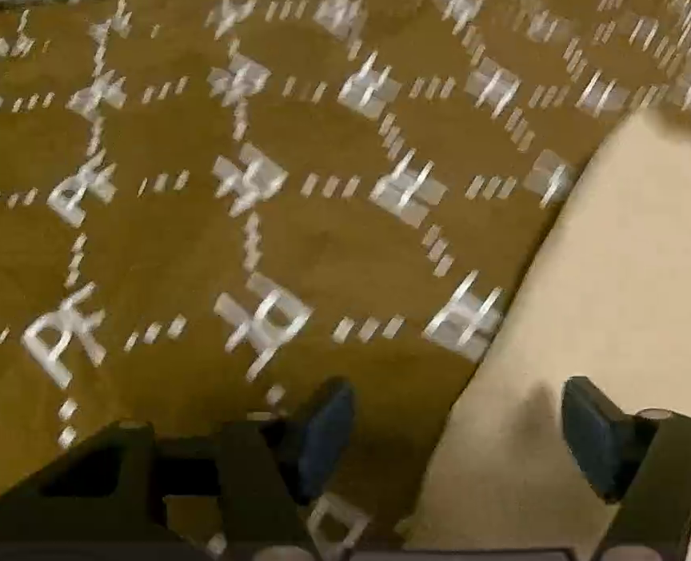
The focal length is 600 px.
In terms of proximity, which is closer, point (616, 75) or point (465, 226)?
point (465, 226)

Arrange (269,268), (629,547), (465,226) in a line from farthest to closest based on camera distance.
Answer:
(465,226), (269,268), (629,547)

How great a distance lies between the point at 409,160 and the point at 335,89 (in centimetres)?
6.2

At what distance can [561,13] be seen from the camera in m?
0.391

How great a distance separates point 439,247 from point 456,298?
26mm

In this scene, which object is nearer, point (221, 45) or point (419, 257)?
point (419, 257)

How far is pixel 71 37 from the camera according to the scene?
0.312 metres

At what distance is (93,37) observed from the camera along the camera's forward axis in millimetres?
312

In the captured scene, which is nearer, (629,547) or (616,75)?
(629,547)

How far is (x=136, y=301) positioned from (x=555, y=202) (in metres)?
0.192

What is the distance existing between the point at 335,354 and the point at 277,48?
19.4cm

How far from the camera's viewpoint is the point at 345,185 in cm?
25.6

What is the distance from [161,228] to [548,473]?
0.166 meters

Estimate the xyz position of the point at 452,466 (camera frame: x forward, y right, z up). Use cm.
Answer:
(16.7, 3.0, -5.5)

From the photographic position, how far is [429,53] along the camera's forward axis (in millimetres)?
330

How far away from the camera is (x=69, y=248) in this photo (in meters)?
0.217

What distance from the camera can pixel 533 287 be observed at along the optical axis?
209 millimetres

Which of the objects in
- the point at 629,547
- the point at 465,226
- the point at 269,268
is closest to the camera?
the point at 629,547

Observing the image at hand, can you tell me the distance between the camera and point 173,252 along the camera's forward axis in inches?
8.68

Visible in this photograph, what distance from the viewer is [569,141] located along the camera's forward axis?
0.300m

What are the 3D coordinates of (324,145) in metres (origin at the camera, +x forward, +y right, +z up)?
(0.270, -0.011, 0.062)

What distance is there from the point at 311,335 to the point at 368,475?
5.4cm

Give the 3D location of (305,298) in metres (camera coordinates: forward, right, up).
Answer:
(0.215, -0.015, -0.007)
